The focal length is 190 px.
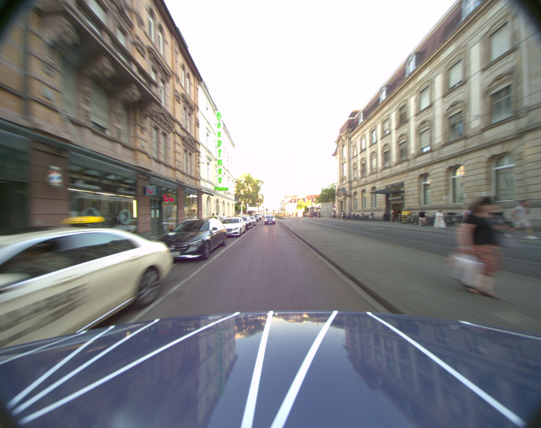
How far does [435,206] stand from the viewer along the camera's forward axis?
19.4 m

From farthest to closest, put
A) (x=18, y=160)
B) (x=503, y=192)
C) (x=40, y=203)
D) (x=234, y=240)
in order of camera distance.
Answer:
(x=503, y=192), (x=234, y=240), (x=40, y=203), (x=18, y=160)

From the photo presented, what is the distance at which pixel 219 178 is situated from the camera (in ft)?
80.3

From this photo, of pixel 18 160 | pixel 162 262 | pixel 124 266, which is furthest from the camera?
pixel 18 160

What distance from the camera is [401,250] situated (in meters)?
7.10

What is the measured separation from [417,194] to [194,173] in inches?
961

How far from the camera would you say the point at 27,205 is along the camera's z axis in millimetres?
5526

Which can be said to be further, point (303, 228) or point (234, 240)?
point (303, 228)

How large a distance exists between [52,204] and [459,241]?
10476mm

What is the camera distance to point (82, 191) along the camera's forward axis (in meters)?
7.14

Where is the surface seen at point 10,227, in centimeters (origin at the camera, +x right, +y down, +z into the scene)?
(-750, 33, 546)

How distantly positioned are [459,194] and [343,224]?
10883 millimetres

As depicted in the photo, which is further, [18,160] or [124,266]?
[18,160]

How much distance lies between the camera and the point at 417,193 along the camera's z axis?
71.2ft

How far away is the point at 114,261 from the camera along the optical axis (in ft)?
9.53

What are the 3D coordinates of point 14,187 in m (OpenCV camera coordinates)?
(-7.33, -0.81, 5.42)

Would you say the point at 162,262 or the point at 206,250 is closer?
the point at 162,262

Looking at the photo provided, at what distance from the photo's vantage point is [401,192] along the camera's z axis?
2518 cm

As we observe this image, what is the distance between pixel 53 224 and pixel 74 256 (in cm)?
450

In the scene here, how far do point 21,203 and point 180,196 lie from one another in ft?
30.9

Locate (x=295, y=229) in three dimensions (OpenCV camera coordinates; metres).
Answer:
(2.20, 1.21, 17.22)

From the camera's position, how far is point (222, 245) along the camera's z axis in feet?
31.4

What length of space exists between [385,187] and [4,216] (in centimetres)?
3319
